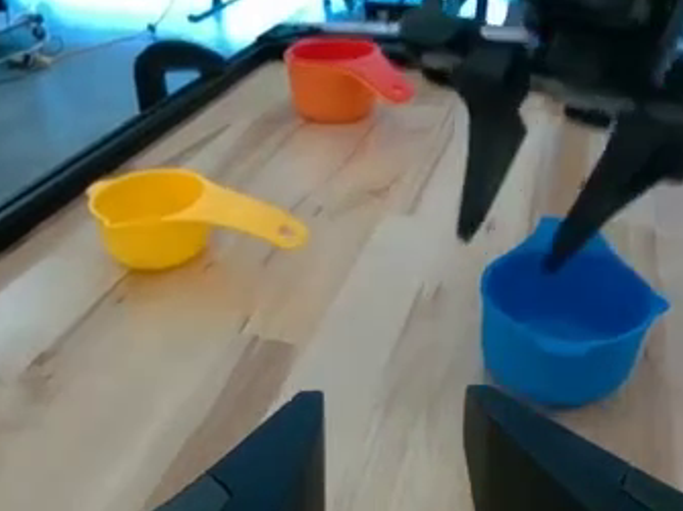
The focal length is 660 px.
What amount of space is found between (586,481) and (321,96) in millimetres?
582

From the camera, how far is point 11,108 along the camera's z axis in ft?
11.92

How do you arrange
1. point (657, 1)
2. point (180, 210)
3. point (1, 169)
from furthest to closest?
point (1, 169), point (180, 210), point (657, 1)

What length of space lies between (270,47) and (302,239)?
0.46 meters

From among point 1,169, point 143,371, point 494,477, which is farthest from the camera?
point 1,169

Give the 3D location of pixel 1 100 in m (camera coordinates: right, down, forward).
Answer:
(-1.951, -0.883, 3.791)

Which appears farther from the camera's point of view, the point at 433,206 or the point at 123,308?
the point at 433,206

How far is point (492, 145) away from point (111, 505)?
0.788 feet

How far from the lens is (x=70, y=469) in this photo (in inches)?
11.00

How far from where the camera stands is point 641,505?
0.211 ft

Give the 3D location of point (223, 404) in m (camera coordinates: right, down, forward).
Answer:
(-0.057, 0.072, 0.313)

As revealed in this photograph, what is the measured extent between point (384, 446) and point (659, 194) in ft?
1.05

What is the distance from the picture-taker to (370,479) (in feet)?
0.89

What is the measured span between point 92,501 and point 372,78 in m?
0.45

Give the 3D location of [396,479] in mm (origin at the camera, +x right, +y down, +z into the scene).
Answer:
(23, 94, 270)

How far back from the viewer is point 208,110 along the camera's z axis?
679 millimetres

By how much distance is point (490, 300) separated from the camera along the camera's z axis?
0.32m

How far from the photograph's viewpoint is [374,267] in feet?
1.36

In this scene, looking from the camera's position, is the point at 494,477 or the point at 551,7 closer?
the point at 494,477

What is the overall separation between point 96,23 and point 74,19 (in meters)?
0.23

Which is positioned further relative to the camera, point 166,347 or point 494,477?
point 166,347

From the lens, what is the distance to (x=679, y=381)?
1.033ft

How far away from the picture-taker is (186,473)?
27.5cm
